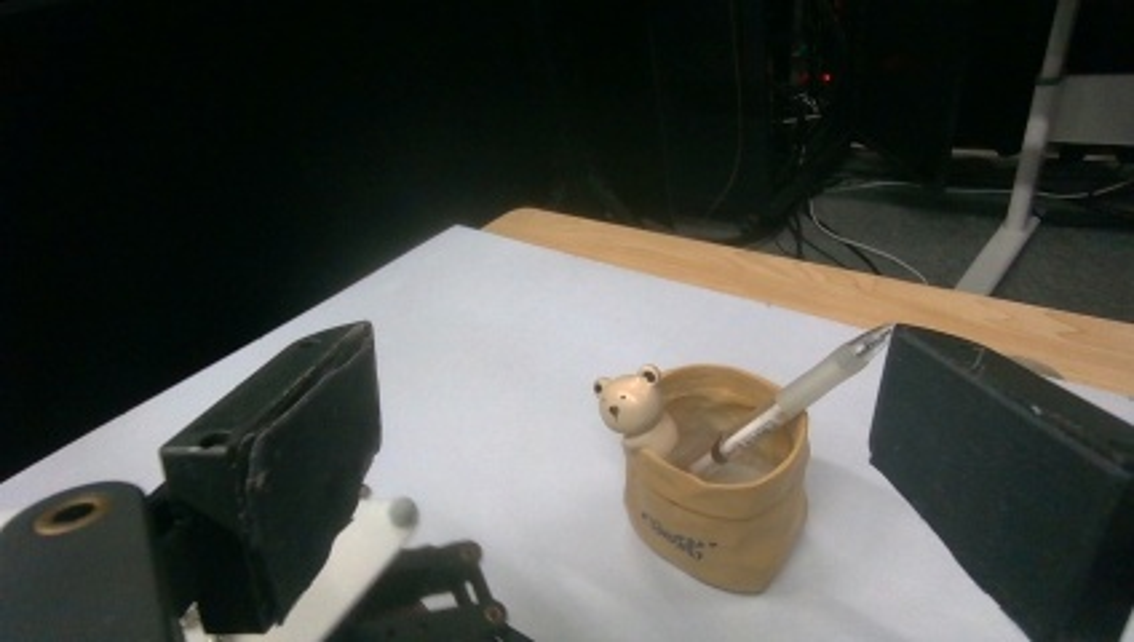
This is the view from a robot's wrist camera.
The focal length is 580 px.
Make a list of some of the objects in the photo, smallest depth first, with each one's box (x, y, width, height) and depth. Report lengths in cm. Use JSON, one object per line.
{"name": "white pen", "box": [690, 324, 203, 152], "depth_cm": 21.2}
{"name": "brown bear pen holder", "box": [596, 364, 214, 230], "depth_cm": 23.3}

